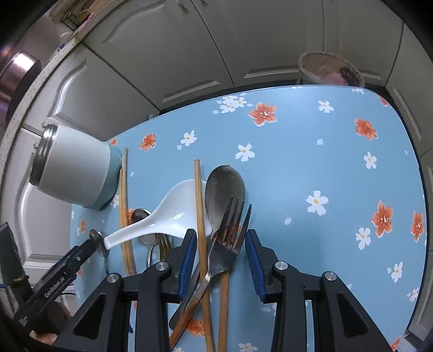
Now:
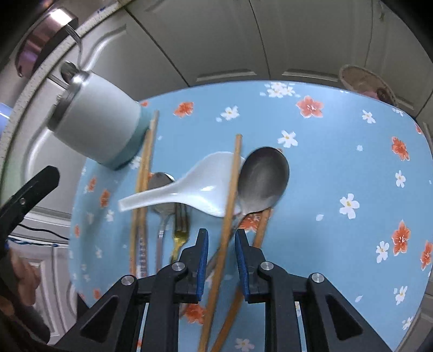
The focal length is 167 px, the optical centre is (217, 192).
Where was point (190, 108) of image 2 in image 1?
[153, 140]
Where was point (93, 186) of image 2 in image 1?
[84, 228]
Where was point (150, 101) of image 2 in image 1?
[118, 138]
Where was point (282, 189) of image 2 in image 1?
[243, 204]
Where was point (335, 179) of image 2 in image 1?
[297, 180]
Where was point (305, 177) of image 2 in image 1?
[266, 185]
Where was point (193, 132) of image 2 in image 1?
[159, 163]
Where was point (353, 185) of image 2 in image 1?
[317, 180]
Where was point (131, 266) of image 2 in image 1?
hidden
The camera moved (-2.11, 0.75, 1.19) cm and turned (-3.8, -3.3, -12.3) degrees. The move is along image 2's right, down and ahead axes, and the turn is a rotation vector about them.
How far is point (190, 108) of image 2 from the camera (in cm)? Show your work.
Match in image 1: (153, 140)
Lens distortion: too large to triangulate
Depth by eye ≈ 18.7 cm
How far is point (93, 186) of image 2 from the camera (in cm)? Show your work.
Match in image 1: (84, 228)
Lens distortion: too large to triangulate
Depth by eye ≈ 23.1 cm
